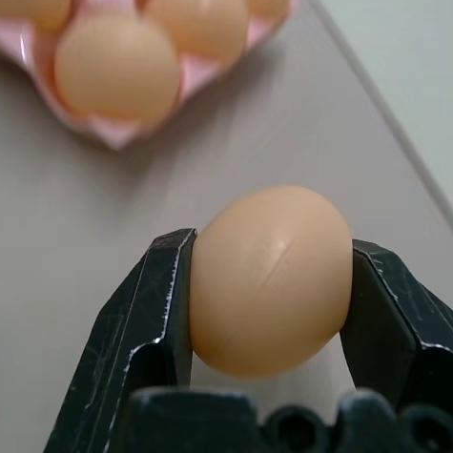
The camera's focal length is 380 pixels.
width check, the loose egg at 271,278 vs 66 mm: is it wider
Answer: No.
